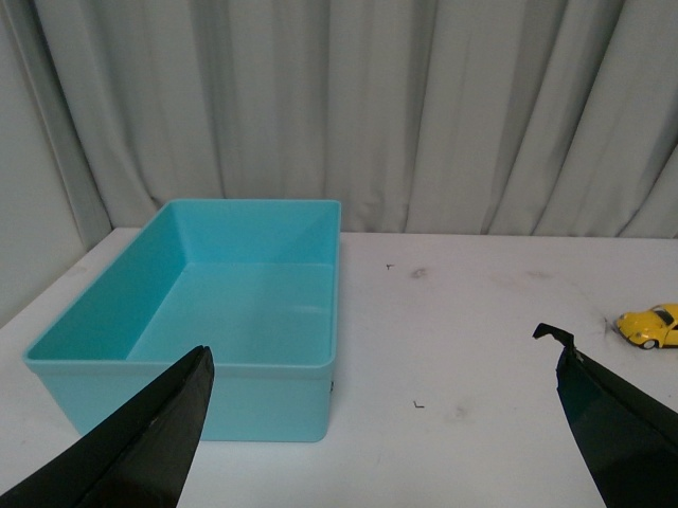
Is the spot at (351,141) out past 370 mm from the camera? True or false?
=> True.
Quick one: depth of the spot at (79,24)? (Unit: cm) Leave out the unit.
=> 51.1
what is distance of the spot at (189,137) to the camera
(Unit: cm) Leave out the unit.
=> 58.6
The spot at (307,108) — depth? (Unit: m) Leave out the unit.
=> 0.578
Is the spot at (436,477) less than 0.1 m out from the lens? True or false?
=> False.
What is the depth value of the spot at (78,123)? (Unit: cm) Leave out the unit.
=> 58.8
